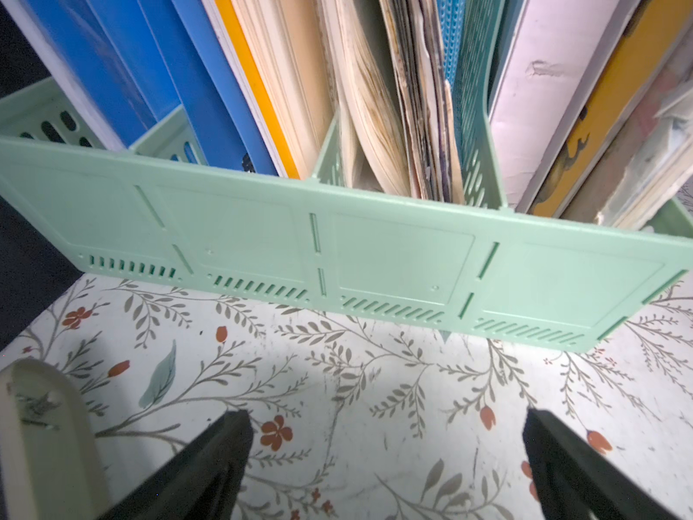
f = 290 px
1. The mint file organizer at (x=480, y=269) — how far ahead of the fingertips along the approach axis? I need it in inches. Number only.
2.4
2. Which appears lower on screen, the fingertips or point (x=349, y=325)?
the fingertips
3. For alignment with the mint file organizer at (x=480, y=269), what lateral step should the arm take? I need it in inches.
1.9 to the right
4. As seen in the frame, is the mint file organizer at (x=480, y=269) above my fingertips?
yes
